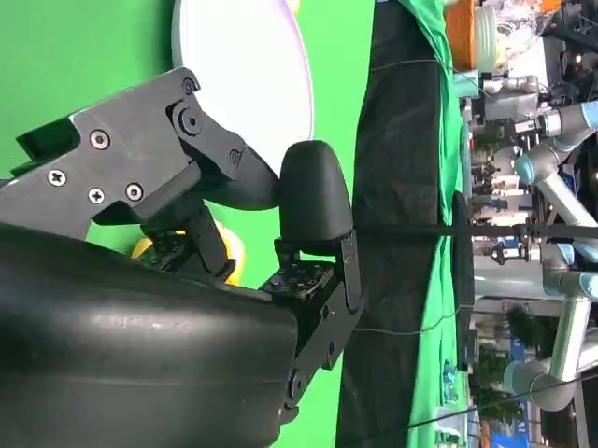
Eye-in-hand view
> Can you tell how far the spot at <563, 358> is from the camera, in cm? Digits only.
111.6
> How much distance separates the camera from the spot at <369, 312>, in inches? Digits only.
40.7
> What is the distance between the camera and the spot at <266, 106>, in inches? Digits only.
14.2
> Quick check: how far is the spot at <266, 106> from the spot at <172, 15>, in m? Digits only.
0.128
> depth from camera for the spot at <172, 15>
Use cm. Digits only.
24.8
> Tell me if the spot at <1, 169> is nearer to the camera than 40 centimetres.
Yes.
